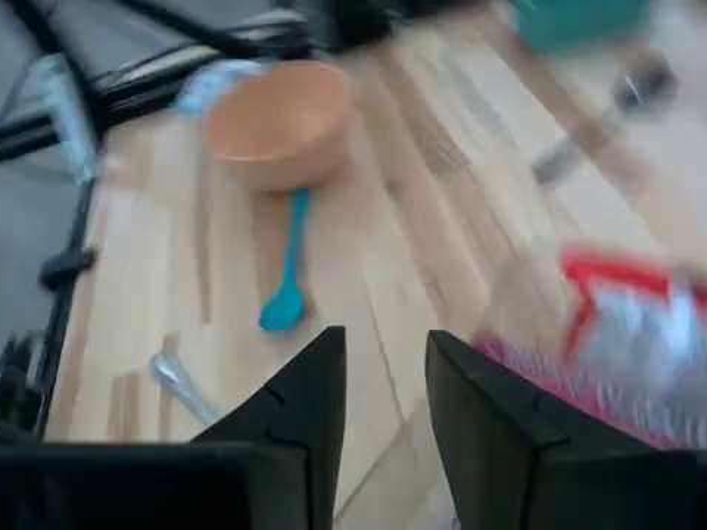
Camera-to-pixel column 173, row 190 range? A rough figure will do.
~0.53 metres
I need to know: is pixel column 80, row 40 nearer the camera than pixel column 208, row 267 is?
no
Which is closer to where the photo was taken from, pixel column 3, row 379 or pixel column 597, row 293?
pixel column 597, row 293
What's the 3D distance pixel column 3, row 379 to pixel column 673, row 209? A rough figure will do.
~0.52 metres
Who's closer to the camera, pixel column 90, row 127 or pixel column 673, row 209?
pixel column 673, row 209
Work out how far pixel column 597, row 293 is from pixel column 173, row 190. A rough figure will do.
~0.45 metres
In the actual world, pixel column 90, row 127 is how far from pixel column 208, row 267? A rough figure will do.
~0.33 metres
